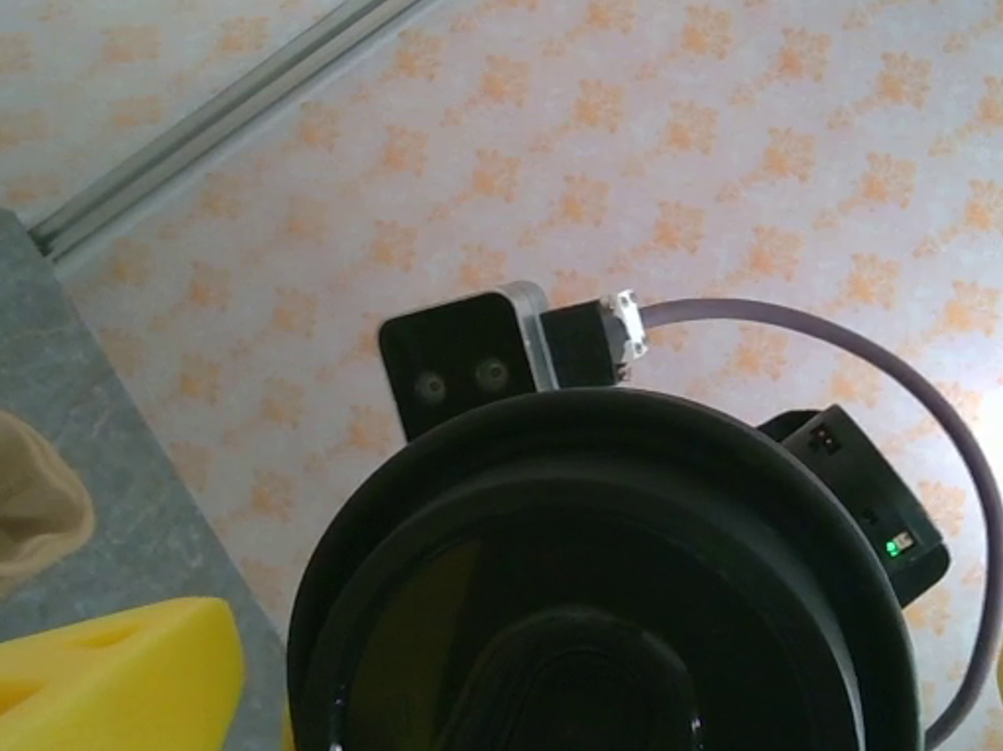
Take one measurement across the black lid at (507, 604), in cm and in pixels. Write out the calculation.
Actual size ~ 7.7 cm
Endpoints: (295, 604), (895, 604)
Size in the image = 895 - 295 = 600 px
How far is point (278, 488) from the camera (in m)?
0.79
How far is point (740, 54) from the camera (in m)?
0.73
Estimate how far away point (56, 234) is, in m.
0.77
